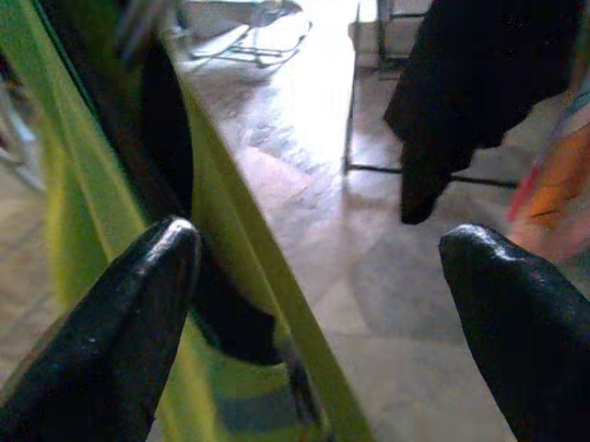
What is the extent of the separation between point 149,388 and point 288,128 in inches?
53.83

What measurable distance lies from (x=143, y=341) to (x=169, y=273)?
17 millimetres

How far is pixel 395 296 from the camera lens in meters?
0.854

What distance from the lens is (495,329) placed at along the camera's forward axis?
77 millimetres

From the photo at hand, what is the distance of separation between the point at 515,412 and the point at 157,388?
6.9 cm

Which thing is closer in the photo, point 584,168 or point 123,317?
point 123,317

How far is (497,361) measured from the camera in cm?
7.7

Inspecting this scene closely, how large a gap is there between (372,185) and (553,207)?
0.656 m

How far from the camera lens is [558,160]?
0.446 meters

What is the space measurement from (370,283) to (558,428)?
0.839m

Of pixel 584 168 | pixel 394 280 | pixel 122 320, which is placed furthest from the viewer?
pixel 394 280

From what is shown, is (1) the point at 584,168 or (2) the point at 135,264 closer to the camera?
(2) the point at 135,264

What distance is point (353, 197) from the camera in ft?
3.553

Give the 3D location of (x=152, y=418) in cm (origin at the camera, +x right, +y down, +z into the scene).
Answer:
(-2.7, 3.9, 7.2)

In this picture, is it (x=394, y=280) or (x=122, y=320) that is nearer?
(x=122, y=320)

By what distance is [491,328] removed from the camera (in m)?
0.078

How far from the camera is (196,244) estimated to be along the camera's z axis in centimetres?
9.7

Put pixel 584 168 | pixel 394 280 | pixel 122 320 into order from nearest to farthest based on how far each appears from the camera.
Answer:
pixel 122 320 < pixel 584 168 < pixel 394 280

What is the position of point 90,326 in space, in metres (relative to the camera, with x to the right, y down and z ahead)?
(-0.033, 0.018, 0.060)

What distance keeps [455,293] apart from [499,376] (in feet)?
0.072

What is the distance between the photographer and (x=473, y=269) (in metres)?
0.085

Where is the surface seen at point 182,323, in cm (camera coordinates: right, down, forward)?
(-2.6, 2.5, 8.6)

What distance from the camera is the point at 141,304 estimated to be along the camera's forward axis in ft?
0.217
